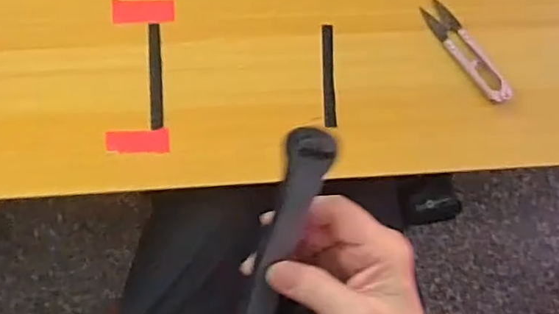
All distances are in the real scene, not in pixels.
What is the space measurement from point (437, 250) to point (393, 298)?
2.588 ft

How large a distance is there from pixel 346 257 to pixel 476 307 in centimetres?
83.9

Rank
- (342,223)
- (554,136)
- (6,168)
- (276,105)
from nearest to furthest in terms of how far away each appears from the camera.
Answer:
(342,223) → (6,168) → (276,105) → (554,136)

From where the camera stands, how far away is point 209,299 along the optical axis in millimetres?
470

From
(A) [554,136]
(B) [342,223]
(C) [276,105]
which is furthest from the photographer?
(A) [554,136]

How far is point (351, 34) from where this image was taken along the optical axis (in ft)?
1.617

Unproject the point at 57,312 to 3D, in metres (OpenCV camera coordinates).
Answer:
(-0.377, 0.265, 0.926)

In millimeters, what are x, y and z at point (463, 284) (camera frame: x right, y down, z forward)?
(344, 240, 1090)

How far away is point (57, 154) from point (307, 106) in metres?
0.201

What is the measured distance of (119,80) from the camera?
1.434 feet

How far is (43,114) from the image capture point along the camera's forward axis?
0.422 m

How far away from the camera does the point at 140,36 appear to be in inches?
17.52

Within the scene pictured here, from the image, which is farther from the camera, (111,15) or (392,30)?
(392,30)

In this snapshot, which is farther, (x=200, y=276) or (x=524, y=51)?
(x=524, y=51)

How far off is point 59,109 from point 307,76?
0.199 meters

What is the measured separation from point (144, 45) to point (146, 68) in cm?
1.8

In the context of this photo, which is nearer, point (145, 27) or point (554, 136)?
point (145, 27)

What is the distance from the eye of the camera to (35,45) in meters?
0.426

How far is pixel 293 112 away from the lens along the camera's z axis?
46.3 centimetres

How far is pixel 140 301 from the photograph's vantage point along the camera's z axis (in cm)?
47.6

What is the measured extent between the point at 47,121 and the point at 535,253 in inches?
39.60

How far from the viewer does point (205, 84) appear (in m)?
0.453

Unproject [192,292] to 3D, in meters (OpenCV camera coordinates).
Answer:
(-0.074, 0.115, 0.471)
